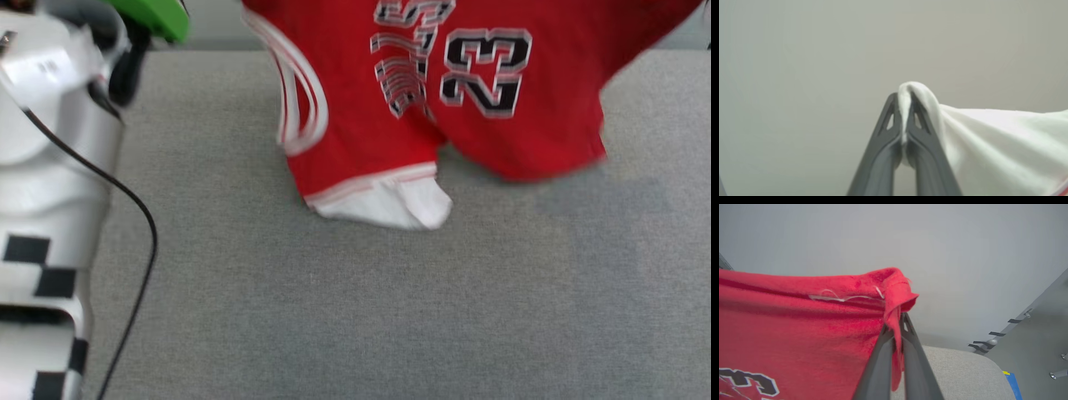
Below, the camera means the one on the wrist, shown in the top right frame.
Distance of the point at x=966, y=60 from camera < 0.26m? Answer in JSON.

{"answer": false}

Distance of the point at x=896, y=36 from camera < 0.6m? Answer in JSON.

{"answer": true}

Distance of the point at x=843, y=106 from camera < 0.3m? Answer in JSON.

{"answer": false}

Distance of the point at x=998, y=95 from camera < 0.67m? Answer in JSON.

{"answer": true}

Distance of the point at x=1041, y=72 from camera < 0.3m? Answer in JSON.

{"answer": false}

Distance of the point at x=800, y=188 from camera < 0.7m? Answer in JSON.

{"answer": true}

